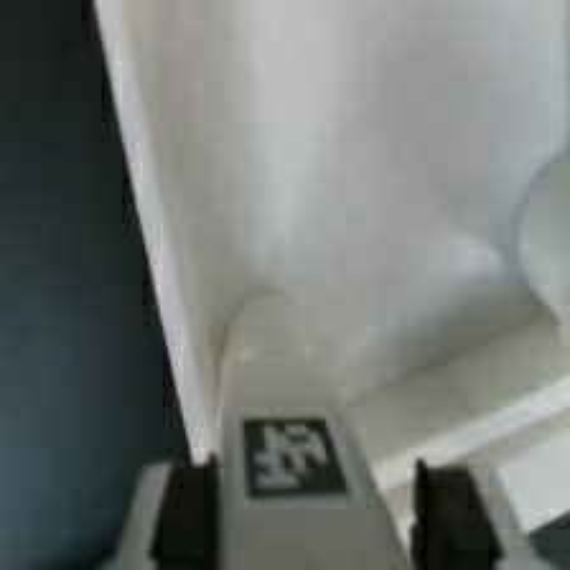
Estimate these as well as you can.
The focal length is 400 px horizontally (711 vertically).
(1) The surface at (339, 57) closer than the surface at (487, 306)? True or false?
Solution: True
(2) The surface at (482, 329) closer than the surface at (13, 103)? True or false?
Solution: False
(3) Camera-to-surface at (393, 169) range in m?
Solution: 0.145 m
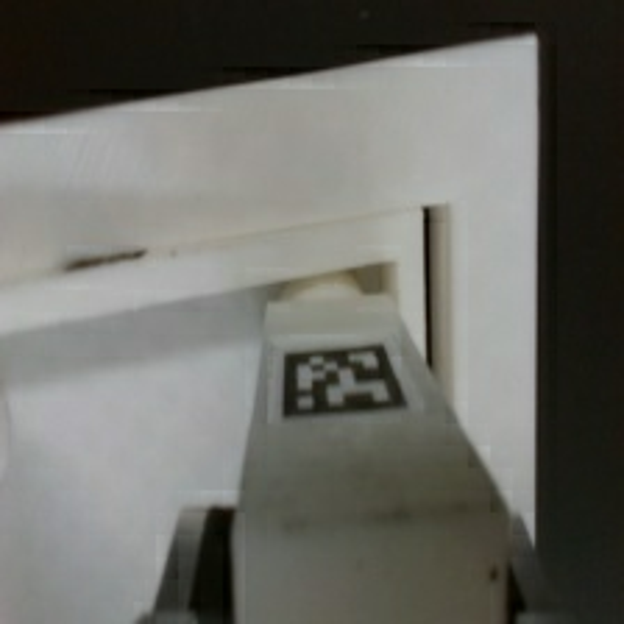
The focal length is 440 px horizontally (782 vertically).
(4) The surface at (279, 229) closer than the surface at (9, 488)? True or false?
Solution: True
(5) The surface at (452, 360) closer than the surface at (20, 59)? True or false?
Solution: True
(6) Camera-to-surface at (558, 182) range in m?
Solution: 0.131 m
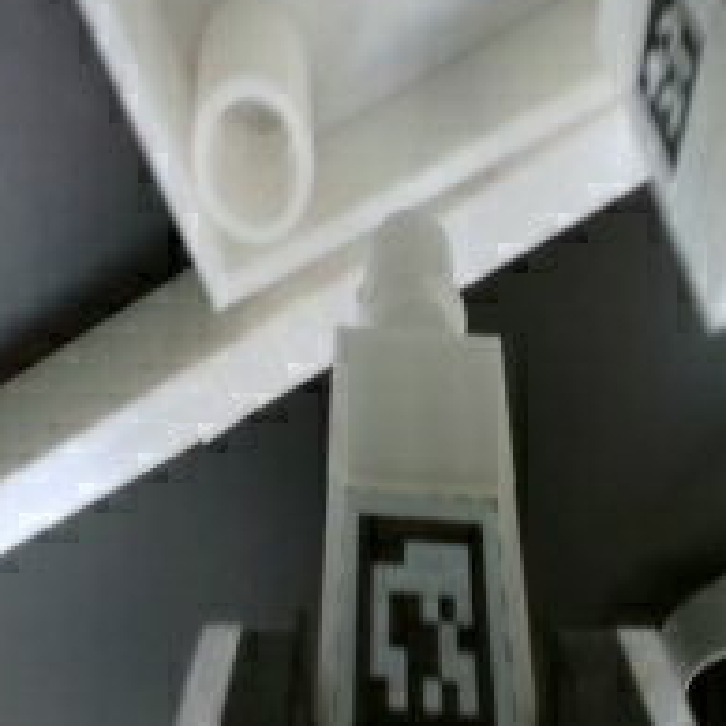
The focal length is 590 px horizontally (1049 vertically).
(7) The surface at (469, 551) closer than the surface at (230, 39)? True or false?
Solution: True
(8) The surface at (510, 357) closer than the surface at (211, 409)? True or false?
Solution: False
(9) Camera-to-surface at (484, 99) range in m?
Solution: 0.179 m
